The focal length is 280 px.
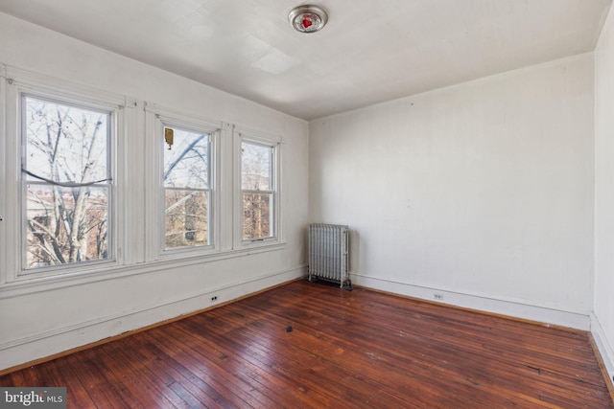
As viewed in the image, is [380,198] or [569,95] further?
[380,198]

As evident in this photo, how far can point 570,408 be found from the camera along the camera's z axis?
179 cm

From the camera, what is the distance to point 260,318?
3248 millimetres

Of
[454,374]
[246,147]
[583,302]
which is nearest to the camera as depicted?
[454,374]

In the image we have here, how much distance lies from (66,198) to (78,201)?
9cm

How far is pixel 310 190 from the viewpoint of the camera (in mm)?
5078

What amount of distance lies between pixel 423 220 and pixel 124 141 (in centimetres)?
363

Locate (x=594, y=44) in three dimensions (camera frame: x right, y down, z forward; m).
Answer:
(2.66, -1.48, 2.62)

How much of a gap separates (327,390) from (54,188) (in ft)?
9.29

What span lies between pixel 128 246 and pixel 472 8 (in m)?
3.69

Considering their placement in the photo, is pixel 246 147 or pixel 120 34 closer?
pixel 120 34

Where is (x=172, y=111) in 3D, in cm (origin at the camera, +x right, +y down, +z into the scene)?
(-153, -105, 320)

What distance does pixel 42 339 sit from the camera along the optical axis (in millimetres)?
2363

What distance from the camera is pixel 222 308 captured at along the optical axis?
11.6 feet

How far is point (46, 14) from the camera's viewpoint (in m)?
2.21

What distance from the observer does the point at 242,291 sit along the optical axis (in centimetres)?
396

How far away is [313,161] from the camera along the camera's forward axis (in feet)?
16.5

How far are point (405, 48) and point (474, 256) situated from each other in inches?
97.4

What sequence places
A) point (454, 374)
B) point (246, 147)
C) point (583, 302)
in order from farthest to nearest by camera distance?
1. point (246, 147)
2. point (583, 302)
3. point (454, 374)

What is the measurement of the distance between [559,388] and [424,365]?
2.88 feet

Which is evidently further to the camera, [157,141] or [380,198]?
[380,198]

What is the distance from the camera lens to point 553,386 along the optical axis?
6.57 ft

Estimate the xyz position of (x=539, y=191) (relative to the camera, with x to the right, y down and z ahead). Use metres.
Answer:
(2.48, -0.14, 3.01)
